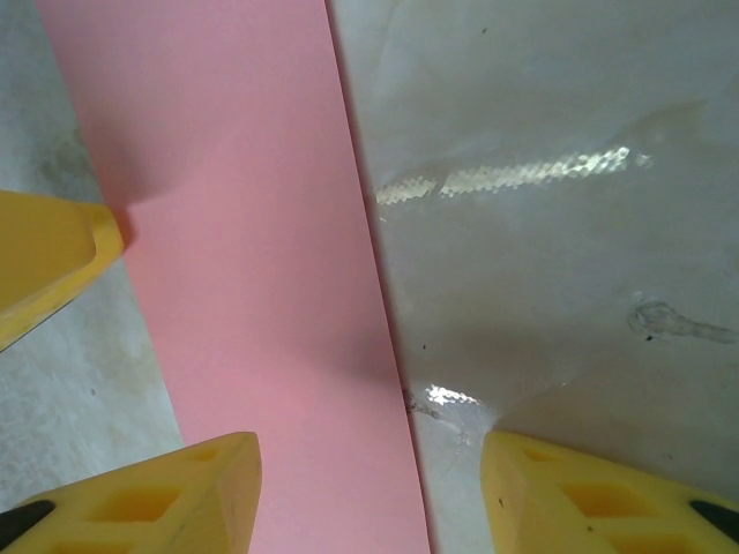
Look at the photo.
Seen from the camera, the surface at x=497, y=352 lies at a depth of 8.6 cm.
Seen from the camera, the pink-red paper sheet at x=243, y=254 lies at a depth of 12.2 cm.
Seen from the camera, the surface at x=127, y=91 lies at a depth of 13.4 cm.
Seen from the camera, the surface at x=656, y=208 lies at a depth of 6.6 cm.
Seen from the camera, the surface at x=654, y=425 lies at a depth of 7.3 cm.
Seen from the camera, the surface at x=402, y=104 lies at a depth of 8.5 cm.
